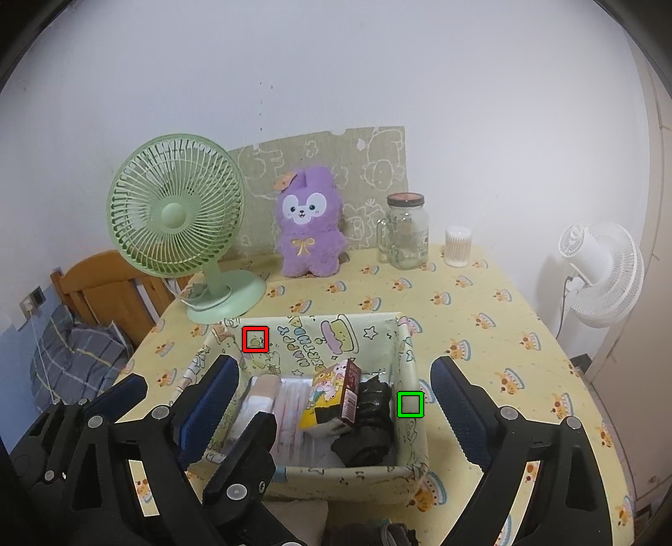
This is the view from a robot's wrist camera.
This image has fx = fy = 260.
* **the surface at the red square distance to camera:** 26.2 cm
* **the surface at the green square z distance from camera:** 15.8 cm
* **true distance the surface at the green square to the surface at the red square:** 17.2 cm
